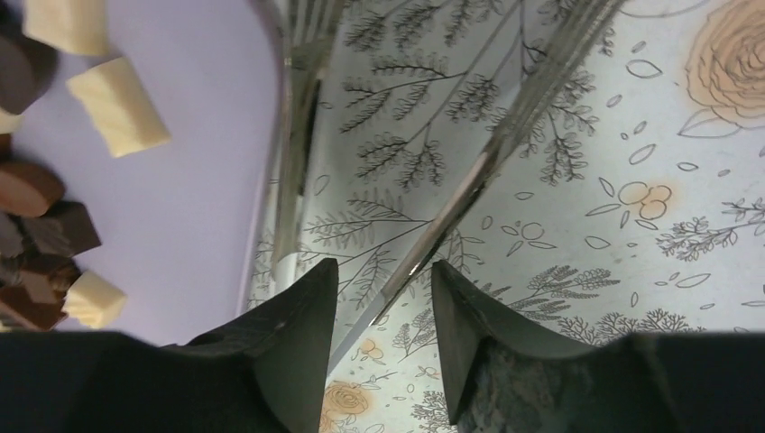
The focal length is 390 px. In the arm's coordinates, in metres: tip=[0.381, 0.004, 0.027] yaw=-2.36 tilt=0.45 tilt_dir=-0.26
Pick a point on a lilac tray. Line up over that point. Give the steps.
Lilac tray: at (170, 198)
Spot straight below the gripper: (397, 238)
Error right in the picture ≈ -0.110 m
Error up in the picture ≈ 0.010 m
Picture right, in the arm's axes = (cos(yaw), sin(yaw)) = (cos(-2.36), sin(-2.36)) = (-0.710, -0.704)
Picture up, in the arm's axes = (-sin(yaw), cos(yaw)) = (0.704, -0.710)
Move = error right * picture right + error up * picture up = -0.110 * (-0.710, -0.704) + 0.010 * (0.704, -0.710) = (0.085, 0.070) m
Goal = tip + move = (0.381, 0.004) + (0.085, 0.070) = (0.466, 0.074) m
Length of the move = sqrt(0.085^2 + 0.070^2) = 0.110 m
Lined up already (within 0.02 m)? 0.110 >= 0.02, so no
